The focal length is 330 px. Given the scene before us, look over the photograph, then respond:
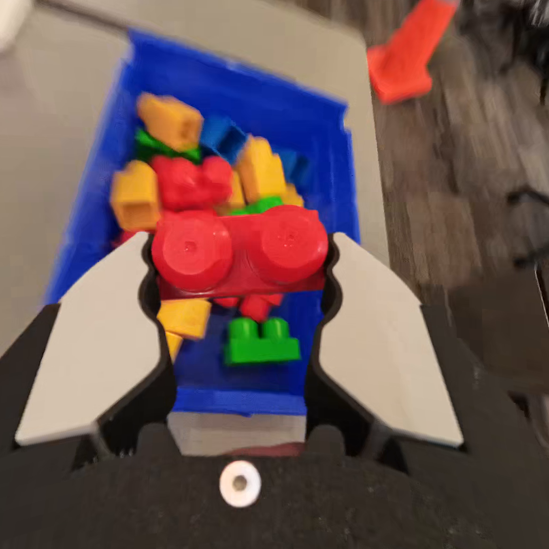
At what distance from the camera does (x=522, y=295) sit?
3.974ft

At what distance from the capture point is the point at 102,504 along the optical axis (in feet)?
0.152

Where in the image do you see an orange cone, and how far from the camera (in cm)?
(415, 38), 149.3 cm

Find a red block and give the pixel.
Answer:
(236,254)

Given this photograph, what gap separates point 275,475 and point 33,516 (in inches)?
1.37

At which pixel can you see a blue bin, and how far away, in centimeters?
(335, 189), 31.8 centimeters

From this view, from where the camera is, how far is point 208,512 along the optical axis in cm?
4.7

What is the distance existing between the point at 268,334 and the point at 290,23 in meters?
0.491

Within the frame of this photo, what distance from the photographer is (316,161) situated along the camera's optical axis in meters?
0.355

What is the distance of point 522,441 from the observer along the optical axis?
65 millimetres

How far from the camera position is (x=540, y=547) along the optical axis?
0.173ft

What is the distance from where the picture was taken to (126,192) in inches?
9.71

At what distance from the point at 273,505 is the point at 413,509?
0.78 inches

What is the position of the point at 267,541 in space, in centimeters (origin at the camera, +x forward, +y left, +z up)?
(4.6, 0.1, -3.5)

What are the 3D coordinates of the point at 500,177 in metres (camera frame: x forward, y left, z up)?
(1.882, -1.212, 0.537)

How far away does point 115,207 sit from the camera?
0.797ft

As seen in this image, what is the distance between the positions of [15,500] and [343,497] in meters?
0.050
